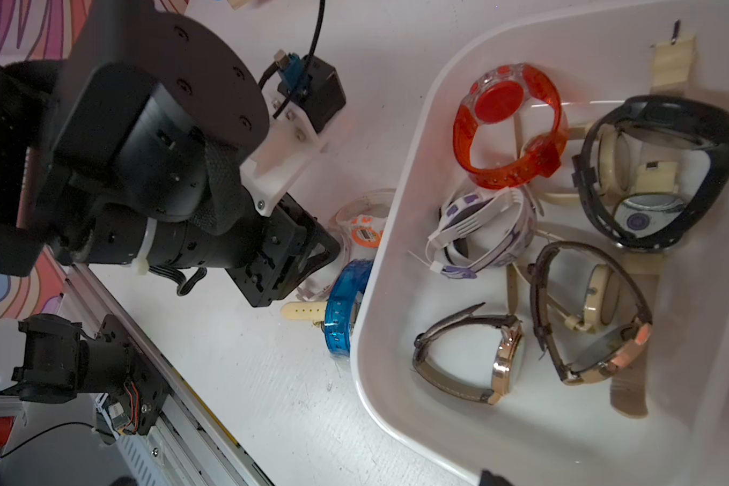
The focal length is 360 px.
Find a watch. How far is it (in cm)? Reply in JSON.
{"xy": [509, 85], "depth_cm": 24.2}
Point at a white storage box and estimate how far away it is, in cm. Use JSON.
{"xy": [606, 469], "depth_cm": 19.4}
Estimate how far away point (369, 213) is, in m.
0.330
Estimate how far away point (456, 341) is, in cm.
26.4
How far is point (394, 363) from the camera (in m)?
0.268
